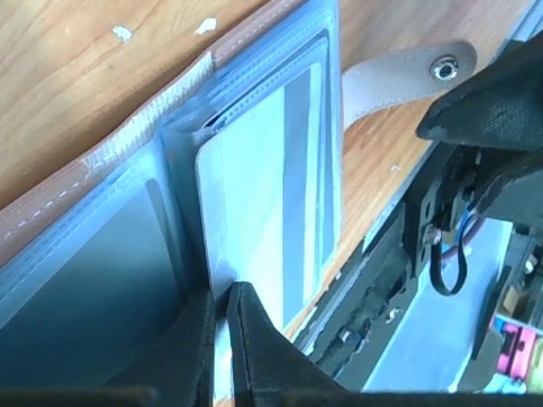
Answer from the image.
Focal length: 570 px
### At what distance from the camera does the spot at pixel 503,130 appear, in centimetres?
18.2 cm

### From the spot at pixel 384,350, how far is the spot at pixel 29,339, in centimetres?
28.7 cm

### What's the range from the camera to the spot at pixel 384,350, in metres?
0.353 m

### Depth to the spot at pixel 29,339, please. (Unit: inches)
3.8 in

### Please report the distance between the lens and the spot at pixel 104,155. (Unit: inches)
4.3 in

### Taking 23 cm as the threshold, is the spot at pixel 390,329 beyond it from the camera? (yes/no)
Yes

